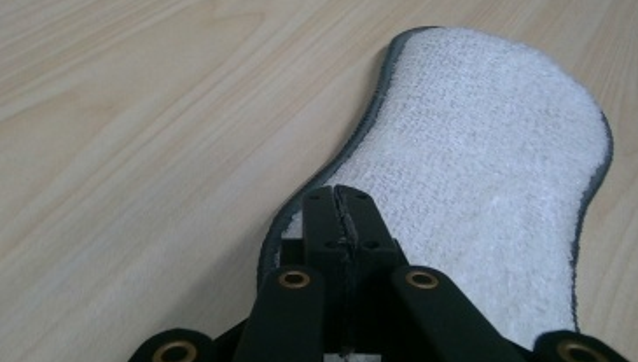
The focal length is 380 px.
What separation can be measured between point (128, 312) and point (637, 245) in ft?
0.616

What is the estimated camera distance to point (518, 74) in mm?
178

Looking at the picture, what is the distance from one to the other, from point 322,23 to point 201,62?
0.061m

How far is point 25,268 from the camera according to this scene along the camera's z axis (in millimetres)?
108

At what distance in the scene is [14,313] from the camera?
10.2 cm

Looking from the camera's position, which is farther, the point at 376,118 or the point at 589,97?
the point at 589,97

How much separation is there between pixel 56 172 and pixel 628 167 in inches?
9.09

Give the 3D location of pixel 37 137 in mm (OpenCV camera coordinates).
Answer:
(-99, -15, 129)

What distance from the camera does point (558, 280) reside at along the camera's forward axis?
0.116 m

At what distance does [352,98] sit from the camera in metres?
0.163

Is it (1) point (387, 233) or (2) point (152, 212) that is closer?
(1) point (387, 233)

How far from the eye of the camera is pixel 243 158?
0.140 m

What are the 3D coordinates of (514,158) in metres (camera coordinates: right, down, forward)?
(0.075, -0.009, 0.148)

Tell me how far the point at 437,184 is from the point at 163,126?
101mm

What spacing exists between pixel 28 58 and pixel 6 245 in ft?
0.253

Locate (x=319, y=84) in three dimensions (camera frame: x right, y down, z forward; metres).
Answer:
(0.000, -0.041, 0.163)

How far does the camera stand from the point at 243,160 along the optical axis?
0.458ft

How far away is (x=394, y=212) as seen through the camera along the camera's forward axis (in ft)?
0.395

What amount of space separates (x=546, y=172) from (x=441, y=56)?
0.067 metres

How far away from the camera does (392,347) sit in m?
0.072

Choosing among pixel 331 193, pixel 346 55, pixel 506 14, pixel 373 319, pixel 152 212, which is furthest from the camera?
pixel 506 14

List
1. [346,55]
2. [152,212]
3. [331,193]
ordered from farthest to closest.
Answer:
[346,55]
[152,212]
[331,193]

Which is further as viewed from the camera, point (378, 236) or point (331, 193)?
point (331, 193)
